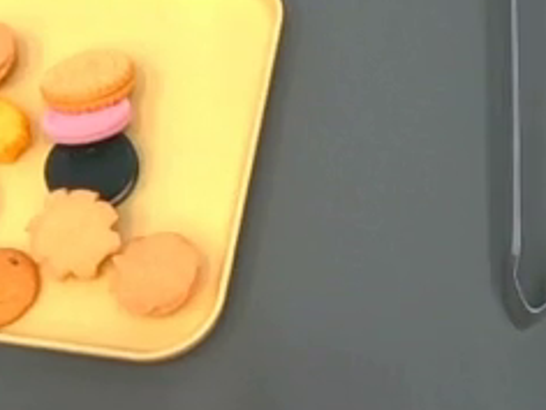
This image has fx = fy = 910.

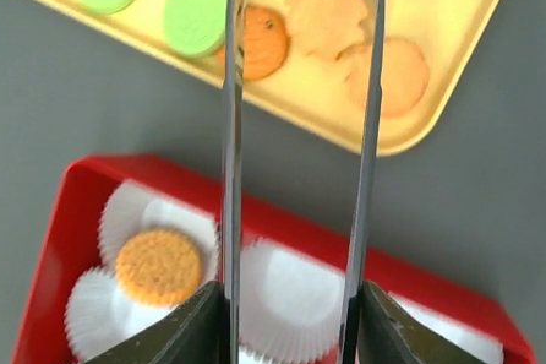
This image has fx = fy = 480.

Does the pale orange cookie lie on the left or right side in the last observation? left
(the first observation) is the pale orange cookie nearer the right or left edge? left
